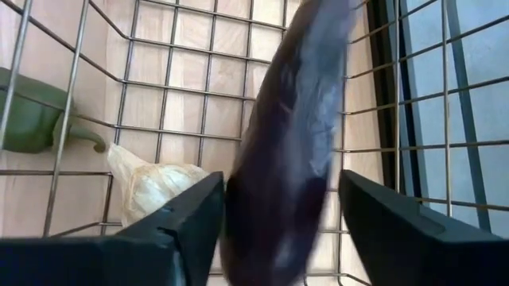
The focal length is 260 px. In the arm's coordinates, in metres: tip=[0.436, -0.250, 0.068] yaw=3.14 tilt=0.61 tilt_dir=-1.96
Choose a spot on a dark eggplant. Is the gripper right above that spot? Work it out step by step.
Dark eggplant: at (290, 151)
Where the gripper would land: (278, 187)
Error right in the picture ≈ -0.003 m
Error up in the picture ≈ 0.012 m
Picture right, in the arm's axes = (cos(yaw), sin(yaw)) = (cos(3.14), sin(3.14)) = (-1.000, 0.002)
Picture up, in the arm's axes = (-sin(yaw), cos(yaw)) = (-0.002, -1.000)
Move = error right × picture right + error up × picture up = -0.003 × (-1.000, 0.002) + 0.012 × (-0.002, -1.000) = (0.003, -0.012) m
Goal = tip + move = (0.436, -0.250) + (0.003, -0.012) = (0.439, -0.262) m
Length of the move = √(0.003² + (-0.012)²) = 0.012 m
Lined up (within 0.02 m)? 0.012 < 0.02, so yes
